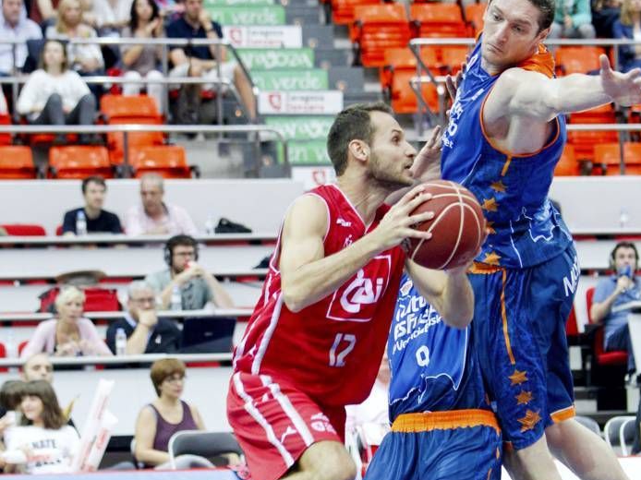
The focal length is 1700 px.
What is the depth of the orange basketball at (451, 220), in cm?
500.4
